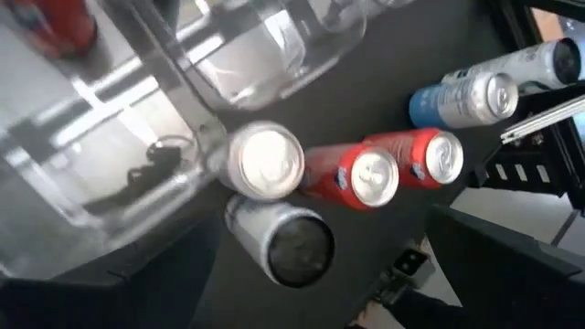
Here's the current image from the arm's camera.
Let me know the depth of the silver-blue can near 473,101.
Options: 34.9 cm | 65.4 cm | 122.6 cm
34.9 cm

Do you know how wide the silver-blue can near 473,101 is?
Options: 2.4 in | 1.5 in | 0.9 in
2.4 in

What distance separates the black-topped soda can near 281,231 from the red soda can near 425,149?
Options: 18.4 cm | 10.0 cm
18.4 cm

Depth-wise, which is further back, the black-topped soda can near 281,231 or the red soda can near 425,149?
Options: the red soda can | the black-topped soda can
the red soda can

